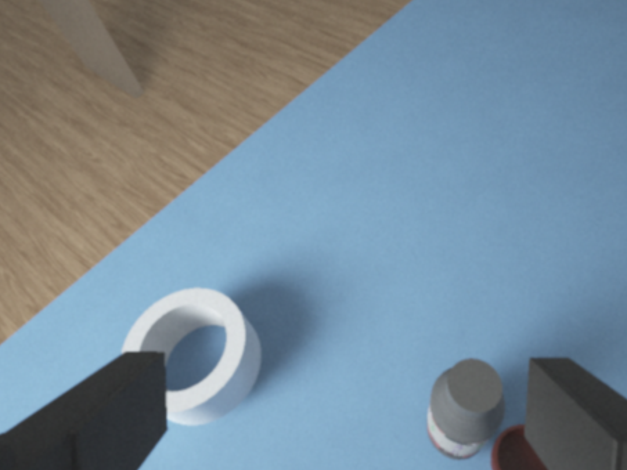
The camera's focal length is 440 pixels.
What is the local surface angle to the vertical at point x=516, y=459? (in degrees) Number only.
90
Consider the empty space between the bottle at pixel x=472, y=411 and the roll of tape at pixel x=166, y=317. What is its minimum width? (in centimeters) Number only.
15
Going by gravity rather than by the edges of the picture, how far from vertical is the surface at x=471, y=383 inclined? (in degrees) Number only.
90
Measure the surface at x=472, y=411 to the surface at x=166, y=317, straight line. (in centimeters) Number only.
28
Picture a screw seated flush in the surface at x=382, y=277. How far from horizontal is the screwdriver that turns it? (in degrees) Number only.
90
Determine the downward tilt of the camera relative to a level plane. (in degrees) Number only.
54
